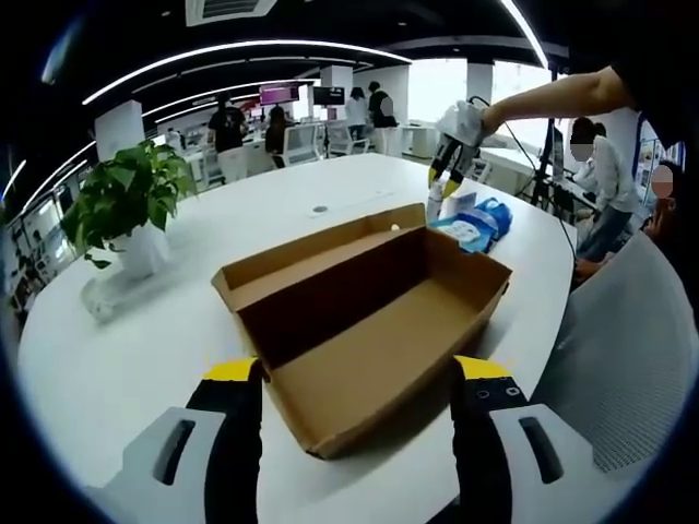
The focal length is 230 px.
closest to cam between the open cardboard shoe box at [366, 317] and the point at [269, 313]? -> the point at [269, 313]
Could you estimate how far the point at [358, 80] is from the camera? No need to be exact. -> about 561 centimetres
Could you check if the point at [229, 345] is closer to the camera than 40 centimetres? Write 1 for yes and 0 for no. -> 1
Please report the distance between the lens and the point at [328, 342]. No need to be exact. -> about 28 centimetres
how about the point at [320, 91], is it farther than 200 centimetres from the camera
Write 1 for yes and 0 for no. -> 1
The point at [506, 394] — depth? No need to be exact. -> about 7 centimetres
I need to know if the point at [400, 379] is closer than 40 centimetres to the camera. Write 1 for yes and 0 for no. -> 1
Quick check: how far is the point at [506, 394] from the point at [269, 313]? No need to be exact. -> about 22 centimetres
